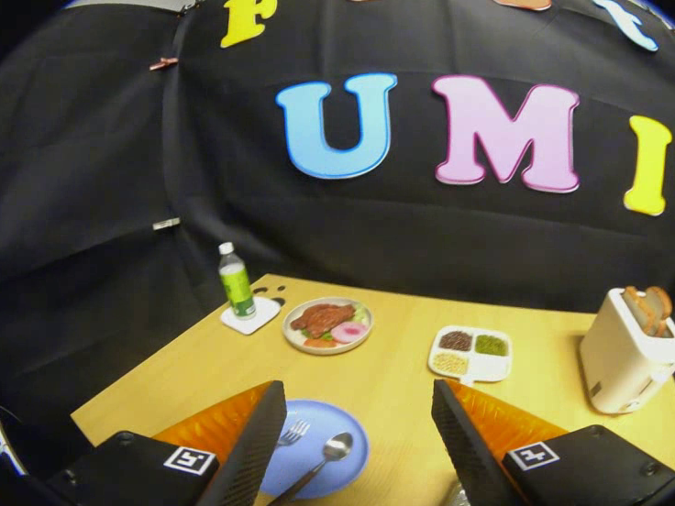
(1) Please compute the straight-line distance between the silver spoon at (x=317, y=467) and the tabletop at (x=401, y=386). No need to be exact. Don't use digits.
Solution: Twenty-three centimetres
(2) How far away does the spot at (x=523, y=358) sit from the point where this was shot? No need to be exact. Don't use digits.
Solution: Forty-nine centimetres
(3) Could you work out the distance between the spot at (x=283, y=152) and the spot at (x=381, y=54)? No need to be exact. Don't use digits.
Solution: Forty-two centimetres
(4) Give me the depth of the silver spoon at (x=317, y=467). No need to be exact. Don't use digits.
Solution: Thirty-one centimetres
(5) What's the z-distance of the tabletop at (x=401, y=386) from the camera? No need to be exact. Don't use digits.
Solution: Forty-seven centimetres
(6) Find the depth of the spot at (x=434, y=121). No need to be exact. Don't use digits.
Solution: Sixty-three centimetres
